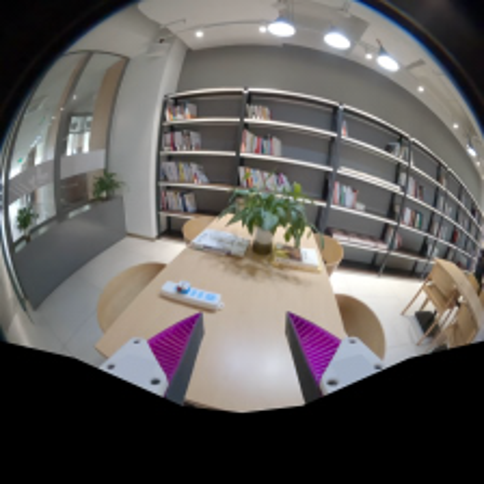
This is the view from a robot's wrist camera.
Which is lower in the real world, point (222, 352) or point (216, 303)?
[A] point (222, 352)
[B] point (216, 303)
A
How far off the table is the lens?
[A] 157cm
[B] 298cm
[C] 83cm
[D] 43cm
D
